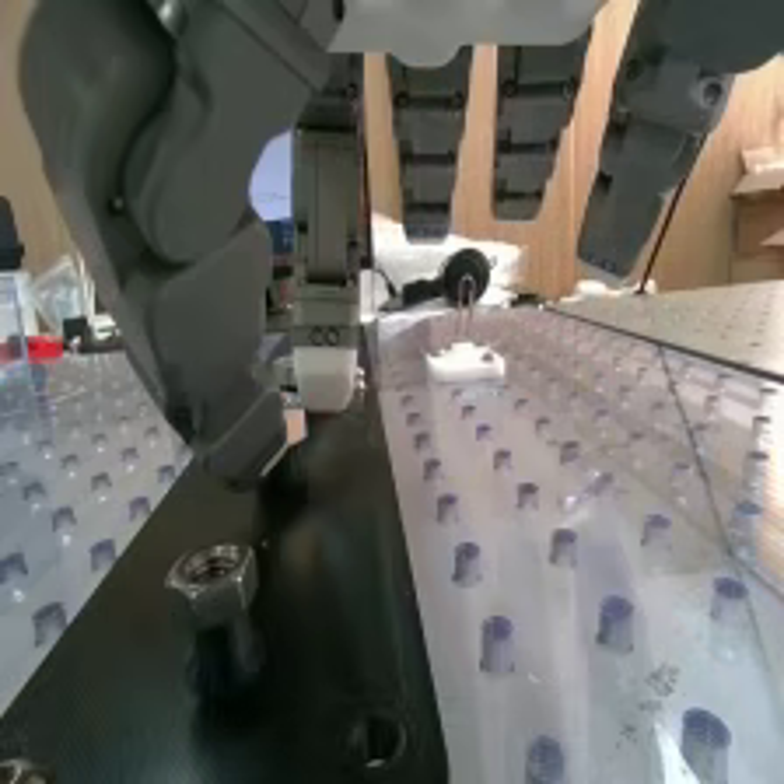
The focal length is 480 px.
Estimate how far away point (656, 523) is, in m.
0.12
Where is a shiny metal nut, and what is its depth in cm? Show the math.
Pixel: (218, 582)
Opposite edges: (182, 594), (257, 575)
Size in the image = sqrt((257 - 182)**2 + (594 - 575)**2) = 77 px
True size ~ 1.2 cm
Distance from the camera = focal length * true size / size in the image = 480 * 1.2 / 77 = 7.5 cm
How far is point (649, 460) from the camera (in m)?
0.16
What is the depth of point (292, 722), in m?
0.07
